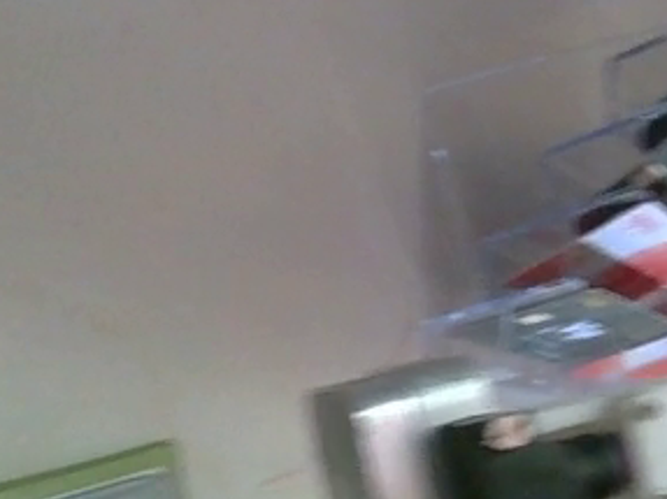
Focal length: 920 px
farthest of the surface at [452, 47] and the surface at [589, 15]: the surface at [589, 15]
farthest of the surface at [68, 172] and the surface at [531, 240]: the surface at [531, 240]
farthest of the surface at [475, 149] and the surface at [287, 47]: the surface at [475, 149]
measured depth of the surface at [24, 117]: 19.2 centimetres
